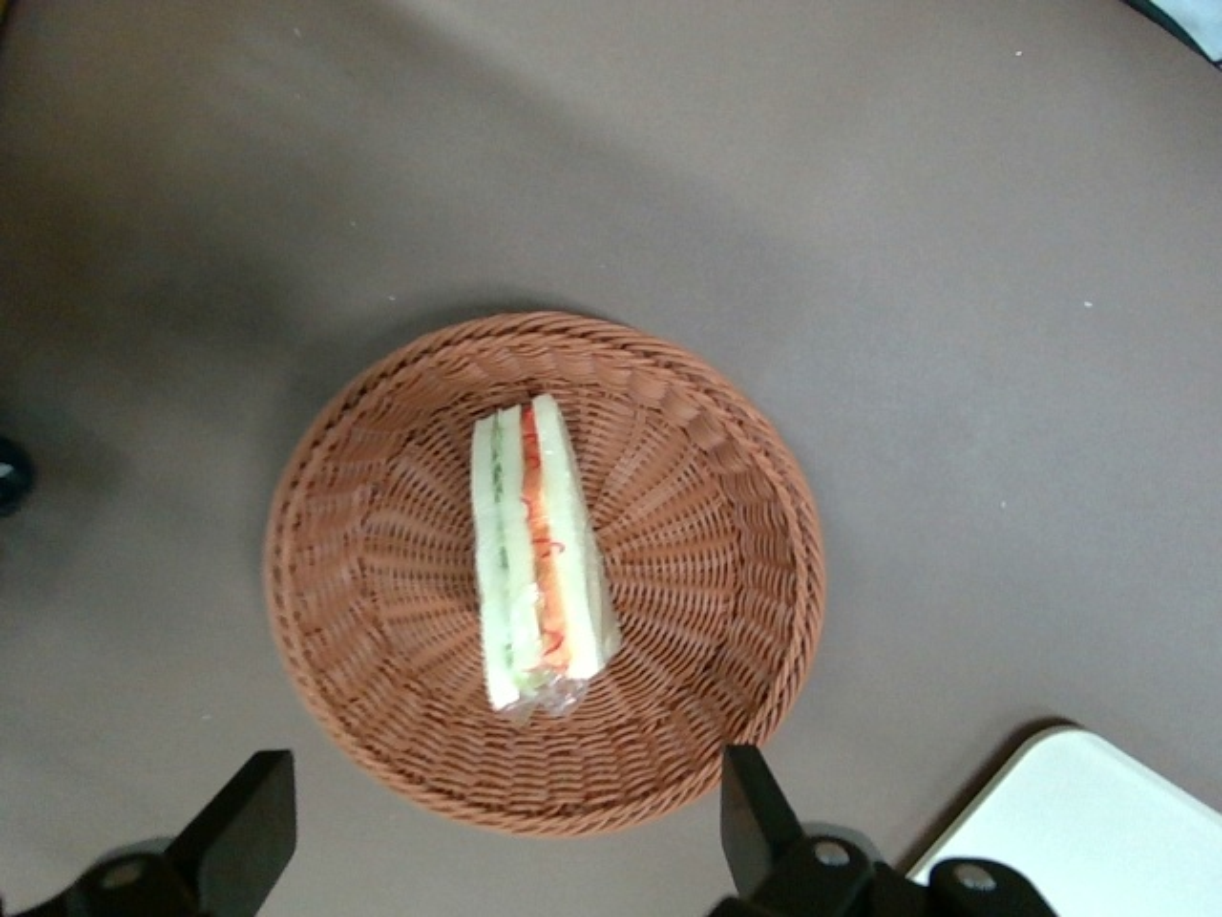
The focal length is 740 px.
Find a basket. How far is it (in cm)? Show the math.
Pixel: (701, 507)
Opposite edges: (357, 762), (732, 386)
Size in pixels = sqrt((732 - 357)^2 + (762 - 386)^2) = 531 px
Actual size ≈ 28.9 cm
Distance from the camera = focal length * actual size / size in pixels = 740 * 28.9 / 531 = 40.3 cm
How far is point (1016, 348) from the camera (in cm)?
41.6
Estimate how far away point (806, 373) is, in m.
0.42
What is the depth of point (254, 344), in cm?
40.9
